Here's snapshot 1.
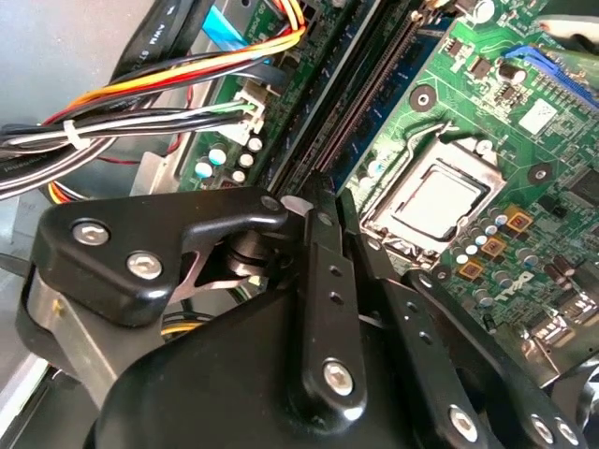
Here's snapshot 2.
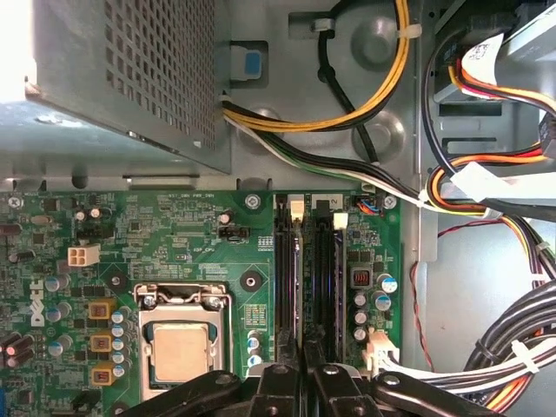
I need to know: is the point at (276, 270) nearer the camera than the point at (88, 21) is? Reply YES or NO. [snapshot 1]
YES
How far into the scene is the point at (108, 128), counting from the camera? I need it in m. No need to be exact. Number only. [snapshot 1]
0.11
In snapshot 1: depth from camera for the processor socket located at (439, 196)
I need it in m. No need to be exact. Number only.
0.18
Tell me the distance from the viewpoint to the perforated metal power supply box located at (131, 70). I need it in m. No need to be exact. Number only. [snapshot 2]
0.07
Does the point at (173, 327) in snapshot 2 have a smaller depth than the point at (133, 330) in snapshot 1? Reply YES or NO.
NO
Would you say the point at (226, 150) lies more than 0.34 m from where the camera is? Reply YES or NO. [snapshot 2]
NO
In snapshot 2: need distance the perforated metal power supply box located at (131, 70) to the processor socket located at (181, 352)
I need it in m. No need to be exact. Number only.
0.15
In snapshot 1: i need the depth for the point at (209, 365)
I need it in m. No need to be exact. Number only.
0.07
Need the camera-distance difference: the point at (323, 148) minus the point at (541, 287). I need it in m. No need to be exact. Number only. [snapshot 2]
0.06
